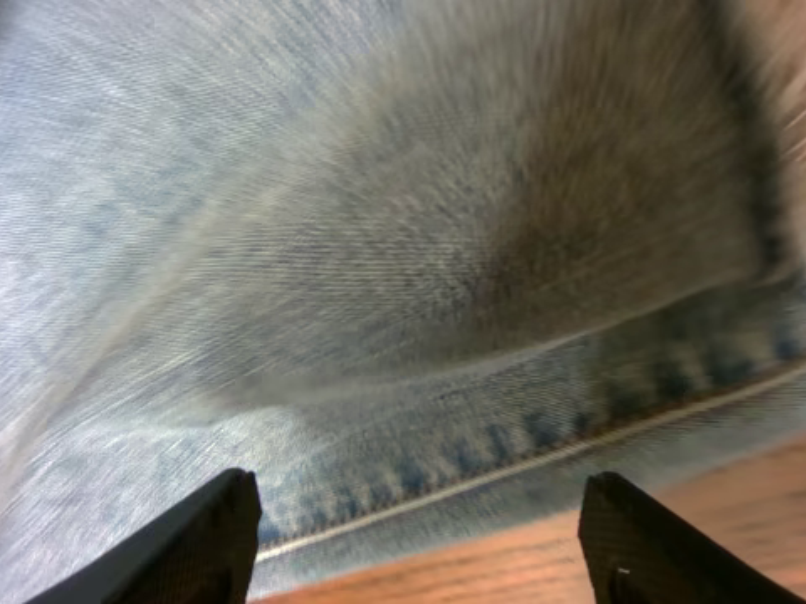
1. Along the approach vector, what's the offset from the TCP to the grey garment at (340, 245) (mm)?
32 millimetres.
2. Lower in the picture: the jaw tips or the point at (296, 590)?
The point at (296, 590).
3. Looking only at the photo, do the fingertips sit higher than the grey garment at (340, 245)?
No.
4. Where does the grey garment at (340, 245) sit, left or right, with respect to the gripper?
Left.
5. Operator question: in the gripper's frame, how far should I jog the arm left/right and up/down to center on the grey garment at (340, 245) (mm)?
Left: 16 millimetres; up: 35 millimetres.
